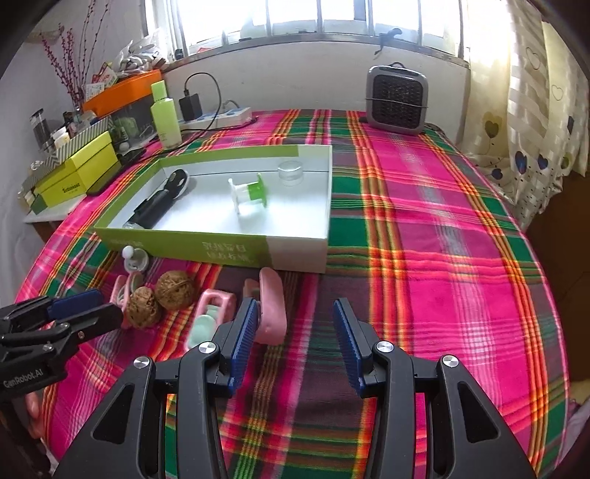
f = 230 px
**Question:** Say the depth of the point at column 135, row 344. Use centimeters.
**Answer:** 12.8 centimeters

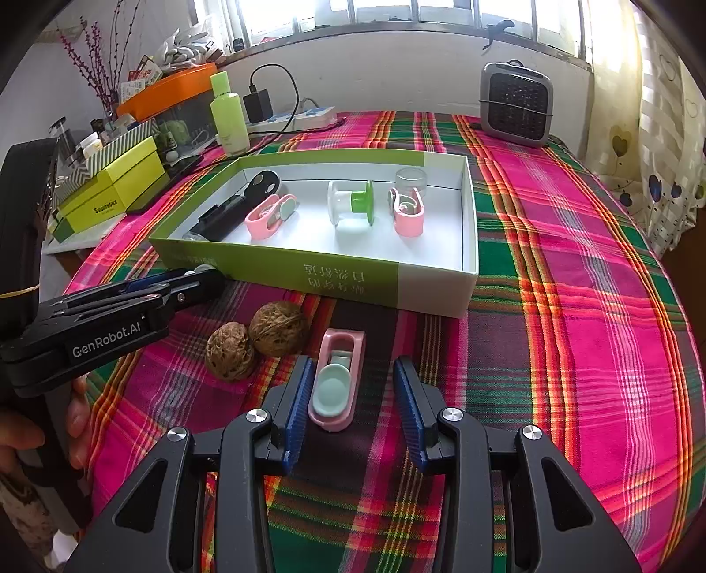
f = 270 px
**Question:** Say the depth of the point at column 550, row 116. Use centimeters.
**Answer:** 25.4 centimeters

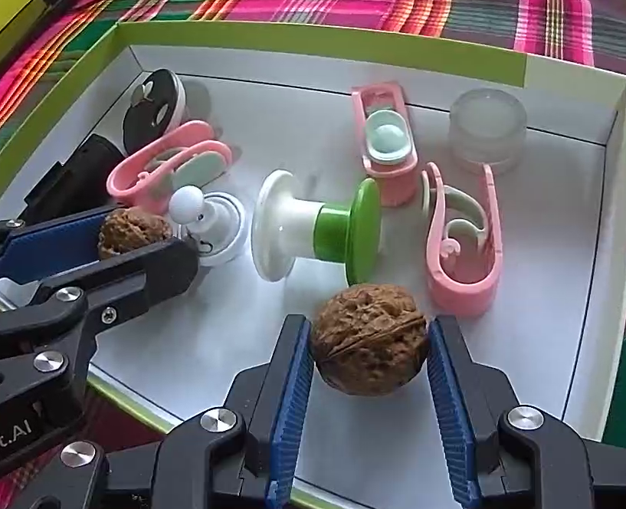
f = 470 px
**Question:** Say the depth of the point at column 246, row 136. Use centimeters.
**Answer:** 19.3 centimeters

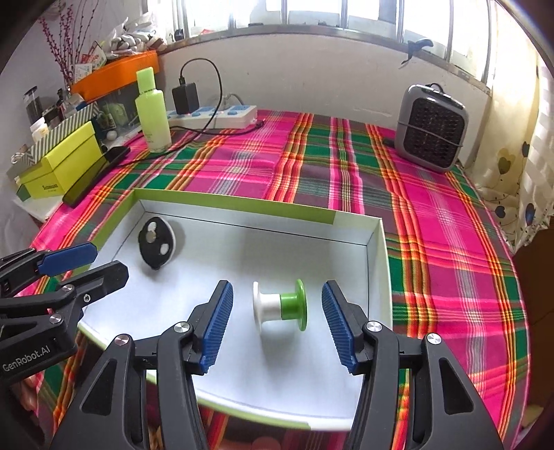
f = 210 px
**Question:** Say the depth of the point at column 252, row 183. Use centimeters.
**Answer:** 23.9 centimeters

